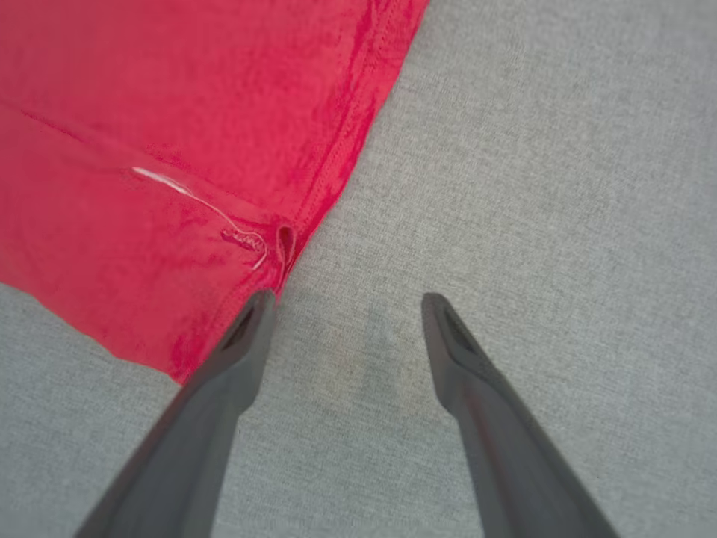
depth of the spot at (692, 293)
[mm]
193 mm
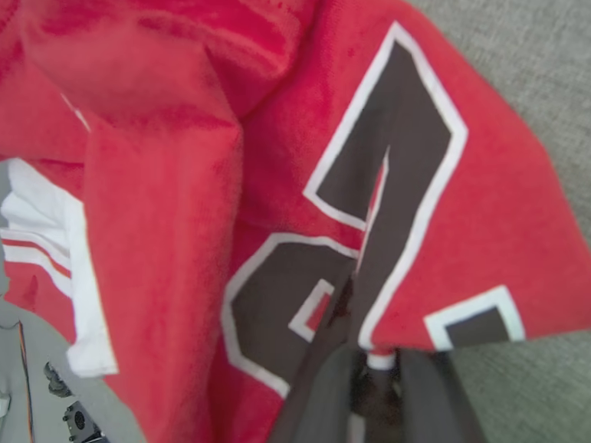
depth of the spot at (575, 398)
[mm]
67 mm
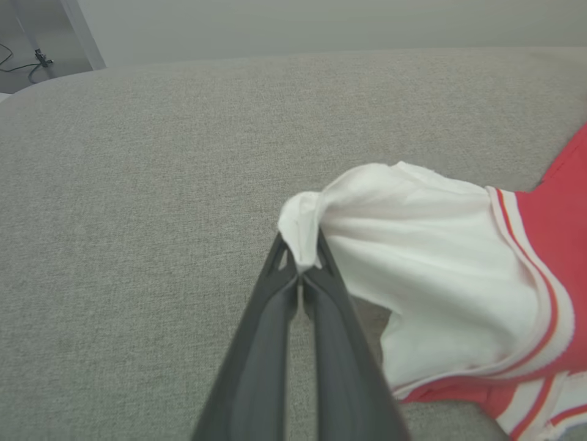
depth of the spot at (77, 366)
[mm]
139 mm
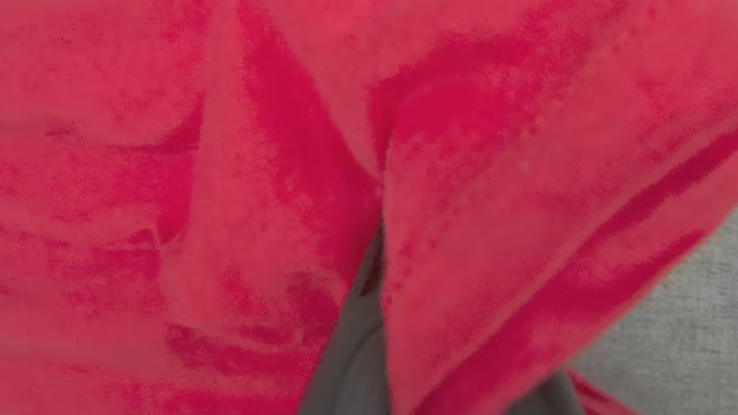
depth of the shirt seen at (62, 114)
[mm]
155 mm
